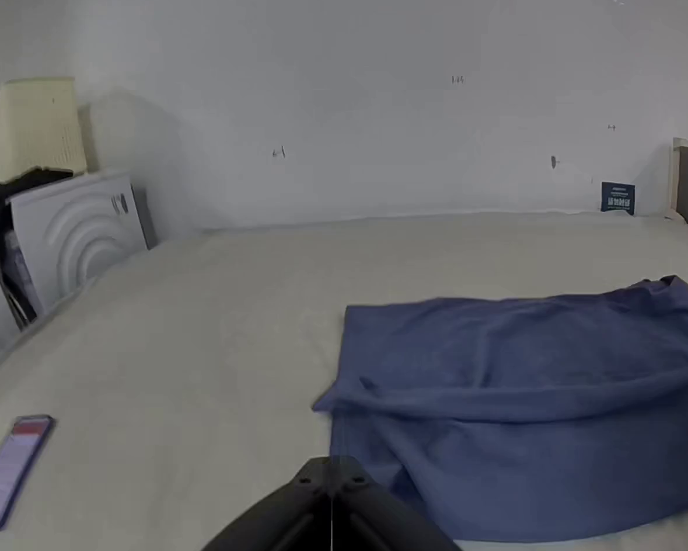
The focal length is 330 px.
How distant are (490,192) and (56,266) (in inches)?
56.37

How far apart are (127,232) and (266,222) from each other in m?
0.548

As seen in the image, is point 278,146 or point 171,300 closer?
point 171,300

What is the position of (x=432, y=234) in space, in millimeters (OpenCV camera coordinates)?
(213, -102, 780)

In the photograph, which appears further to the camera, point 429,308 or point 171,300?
point 171,300

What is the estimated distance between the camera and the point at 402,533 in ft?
0.196

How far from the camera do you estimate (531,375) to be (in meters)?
0.279

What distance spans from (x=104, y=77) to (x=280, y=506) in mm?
1749

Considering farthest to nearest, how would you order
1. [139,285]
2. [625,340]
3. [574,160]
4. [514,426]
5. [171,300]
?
[574,160]
[139,285]
[171,300]
[625,340]
[514,426]

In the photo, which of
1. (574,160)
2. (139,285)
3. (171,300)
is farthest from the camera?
(574,160)

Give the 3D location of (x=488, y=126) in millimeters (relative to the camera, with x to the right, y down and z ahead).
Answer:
(494, -521, 1012)

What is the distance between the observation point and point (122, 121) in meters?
1.150

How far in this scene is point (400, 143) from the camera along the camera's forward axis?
1078 mm

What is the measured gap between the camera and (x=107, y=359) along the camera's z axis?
0.392m

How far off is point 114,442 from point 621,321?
23.97 inches

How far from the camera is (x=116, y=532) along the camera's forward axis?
15.8cm

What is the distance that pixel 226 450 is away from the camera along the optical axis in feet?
0.793

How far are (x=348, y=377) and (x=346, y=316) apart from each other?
4.99 inches

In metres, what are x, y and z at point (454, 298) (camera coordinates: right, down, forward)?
(0.156, 0.030, 0.453)

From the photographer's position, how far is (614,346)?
0.964ft

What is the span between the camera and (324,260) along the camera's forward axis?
0.672 metres

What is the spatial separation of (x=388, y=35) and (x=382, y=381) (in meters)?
1.127
